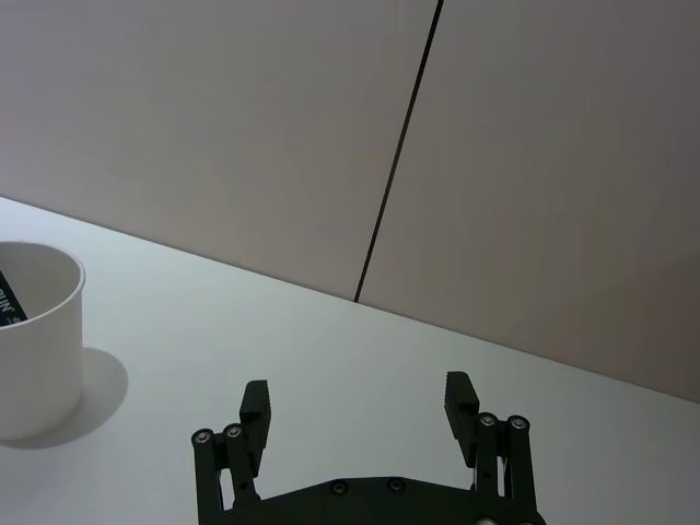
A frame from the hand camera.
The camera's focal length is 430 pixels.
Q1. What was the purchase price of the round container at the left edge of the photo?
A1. The price of the container cannot be determined from the photo.

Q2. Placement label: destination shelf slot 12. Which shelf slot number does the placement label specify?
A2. The placement label specifies shelf slot 12.

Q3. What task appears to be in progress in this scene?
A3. The specific task is unclear, as the gripper is open and empty above the table, although it may involve the container or the item inside it.

Q4. the depth at the cup at column 36, row 338?
A4. Its depth is about 9.6 inches.

Q5. The point at column 23, row 316 is how far from the camera?
A5. Maybe 11.0 inches.

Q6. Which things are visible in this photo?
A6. The photo shows a white cup-like container with a dark item bearing white lettering inside, a pale tabletop, a plain panelled wall with a dark seam, and a black two-fingered gripper.

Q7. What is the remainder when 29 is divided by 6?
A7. The remainder is 5.

Q8. ok so the point at column 547, row 383 and the point at column 98, row 362, which one is further away from the camera in this shot
A8. The point at column 547, row 383 is farther.

Q9. Please tell me the depth of the point at column 546, row 304 as seen from the camera.
A9. 17.6 inches, roughly.

